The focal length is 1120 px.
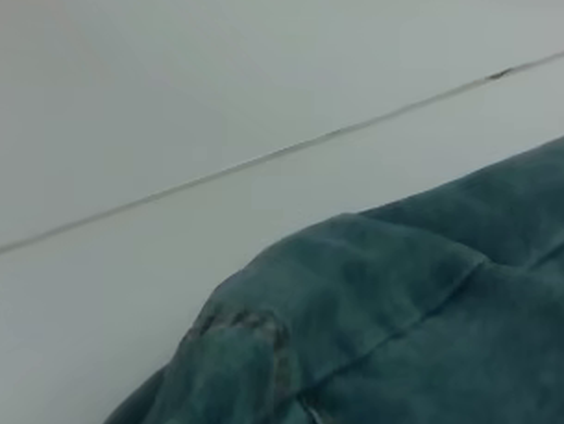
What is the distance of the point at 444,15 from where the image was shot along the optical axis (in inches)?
26.18

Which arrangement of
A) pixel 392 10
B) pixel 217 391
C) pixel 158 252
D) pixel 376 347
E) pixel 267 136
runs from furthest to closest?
1. pixel 392 10
2. pixel 267 136
3. pixel 158 252
4. pixel 376 347
5. pixel 217 391

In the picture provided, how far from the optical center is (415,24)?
0.65m

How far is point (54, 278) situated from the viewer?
0.41m

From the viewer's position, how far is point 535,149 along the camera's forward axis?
0.47m

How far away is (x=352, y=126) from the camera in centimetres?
53.2

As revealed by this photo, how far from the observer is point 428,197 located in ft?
1.37

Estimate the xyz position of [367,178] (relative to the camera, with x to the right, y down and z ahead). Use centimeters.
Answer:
(3.6, -1.4, 48.8)

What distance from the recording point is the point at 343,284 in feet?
1.19

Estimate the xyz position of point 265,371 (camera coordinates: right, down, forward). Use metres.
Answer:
(-0.005, 0.046, 0.323)

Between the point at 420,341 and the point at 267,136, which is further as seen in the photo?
the point at 267,136

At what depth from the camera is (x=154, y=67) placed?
0.59m

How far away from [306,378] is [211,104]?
239 millimetres

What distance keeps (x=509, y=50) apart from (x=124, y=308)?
1.016ft

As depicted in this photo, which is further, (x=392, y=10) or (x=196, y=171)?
(x=392, y=10)

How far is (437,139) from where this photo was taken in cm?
52.4

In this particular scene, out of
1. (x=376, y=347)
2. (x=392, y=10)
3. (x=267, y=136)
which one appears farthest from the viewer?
(x=392, y=10)

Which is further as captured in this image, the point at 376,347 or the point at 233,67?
the point at 233,67

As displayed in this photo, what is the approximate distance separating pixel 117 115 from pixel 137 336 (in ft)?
0.59

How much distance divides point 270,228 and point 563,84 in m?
0.21

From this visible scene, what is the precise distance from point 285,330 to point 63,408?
0.07m

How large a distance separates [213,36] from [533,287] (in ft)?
0.96

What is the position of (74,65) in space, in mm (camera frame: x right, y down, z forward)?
(-108, -76, 587)
